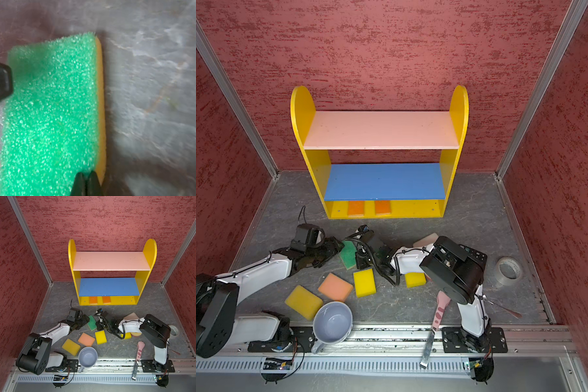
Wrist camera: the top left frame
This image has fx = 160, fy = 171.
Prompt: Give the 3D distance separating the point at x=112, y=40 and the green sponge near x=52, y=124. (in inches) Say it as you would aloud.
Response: Three inches

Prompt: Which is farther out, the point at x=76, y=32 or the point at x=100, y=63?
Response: The point at x=76, y=32

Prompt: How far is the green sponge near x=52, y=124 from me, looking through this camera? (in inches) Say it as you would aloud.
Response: Four inches

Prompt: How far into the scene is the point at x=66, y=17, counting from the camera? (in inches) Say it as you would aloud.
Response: Six inches

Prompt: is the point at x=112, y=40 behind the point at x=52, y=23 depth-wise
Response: No

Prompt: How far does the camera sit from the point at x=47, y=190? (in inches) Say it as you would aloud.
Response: Four inches

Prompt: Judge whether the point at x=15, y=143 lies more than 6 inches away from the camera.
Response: No

